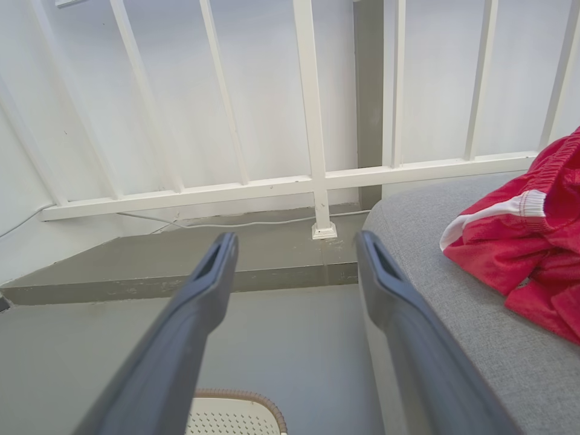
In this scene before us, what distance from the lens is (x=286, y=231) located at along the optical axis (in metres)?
0.925

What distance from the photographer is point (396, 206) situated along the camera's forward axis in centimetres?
47.3

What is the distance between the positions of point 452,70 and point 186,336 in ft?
3.382

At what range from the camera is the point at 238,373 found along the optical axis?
0.611m

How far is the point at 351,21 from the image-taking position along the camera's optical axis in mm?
829

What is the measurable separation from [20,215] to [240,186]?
0.666 meters

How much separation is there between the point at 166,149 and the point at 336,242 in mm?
524

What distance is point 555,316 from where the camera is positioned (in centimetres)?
22.6

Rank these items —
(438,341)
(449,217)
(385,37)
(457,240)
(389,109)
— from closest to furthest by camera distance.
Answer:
1. (438,341)
2. (457,240)
3. (449,217)
4. (385,37)
5. (389,109)

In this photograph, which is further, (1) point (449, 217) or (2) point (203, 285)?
(1) point (449, 217)

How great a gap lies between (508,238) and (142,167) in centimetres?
108.2

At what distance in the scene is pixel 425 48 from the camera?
82.7 cm

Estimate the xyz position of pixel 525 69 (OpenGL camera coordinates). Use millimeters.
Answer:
(682, 428, -838)

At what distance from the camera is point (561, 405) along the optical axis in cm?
19.4

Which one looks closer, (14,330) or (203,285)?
(203,285)

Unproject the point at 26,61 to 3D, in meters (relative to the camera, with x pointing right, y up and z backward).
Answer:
(-0.696, 0.414, -0.738)

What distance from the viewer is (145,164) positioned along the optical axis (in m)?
1.042

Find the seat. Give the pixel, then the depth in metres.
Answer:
(466, 326), 0.267 metres
